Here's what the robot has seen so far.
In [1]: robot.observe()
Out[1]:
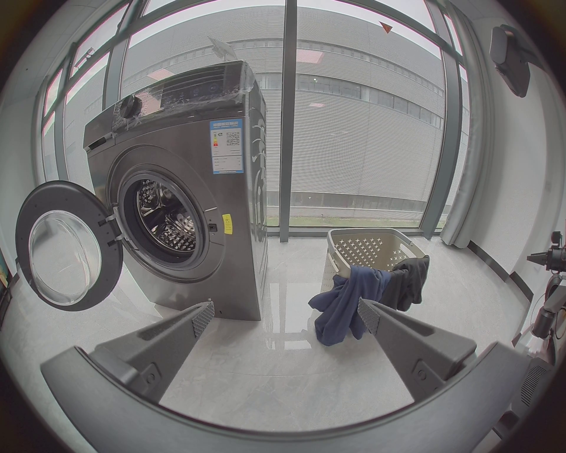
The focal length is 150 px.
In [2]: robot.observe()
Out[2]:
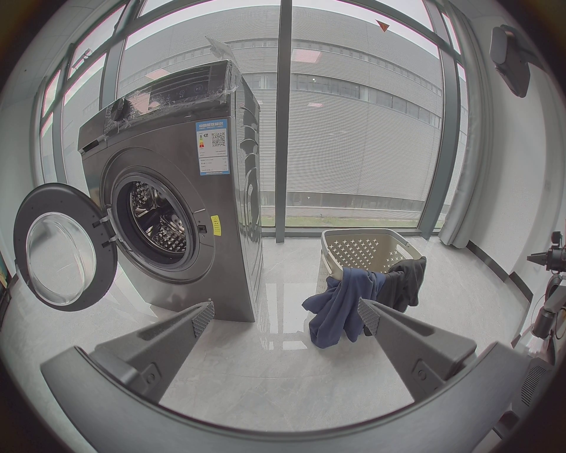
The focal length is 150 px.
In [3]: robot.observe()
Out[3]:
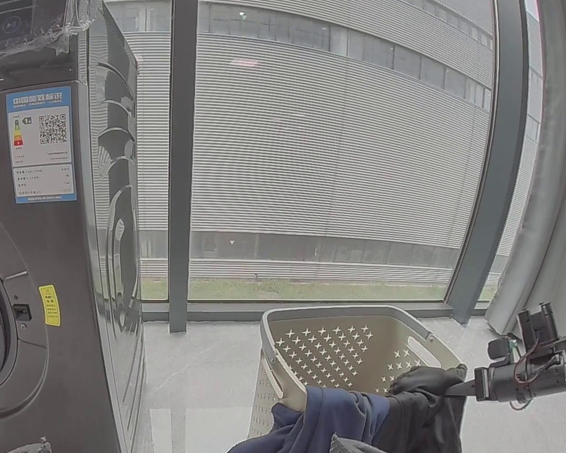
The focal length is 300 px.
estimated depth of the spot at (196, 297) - 117.3 centimetres.
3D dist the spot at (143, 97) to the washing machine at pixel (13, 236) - 80.4 centimetres.
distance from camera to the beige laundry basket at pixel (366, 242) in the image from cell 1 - 66.3 centimetres.
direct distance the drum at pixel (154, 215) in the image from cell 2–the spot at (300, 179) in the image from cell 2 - 94.7 centimetres.
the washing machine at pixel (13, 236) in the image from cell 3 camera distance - 22.7 centimetres.
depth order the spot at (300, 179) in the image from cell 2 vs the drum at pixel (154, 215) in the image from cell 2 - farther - The spot at (300, 179) in the image from cell 2.
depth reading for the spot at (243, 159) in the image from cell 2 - 35.7 centimetres.
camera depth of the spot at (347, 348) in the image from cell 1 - 48.5 centimetres.
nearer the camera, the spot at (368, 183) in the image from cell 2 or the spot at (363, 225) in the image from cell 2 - The spot at (368, 183) in the image from cell 2.
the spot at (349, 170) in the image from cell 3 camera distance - 126.2 centimetres.
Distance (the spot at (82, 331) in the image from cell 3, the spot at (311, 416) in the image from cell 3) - 32.4 centimetres.
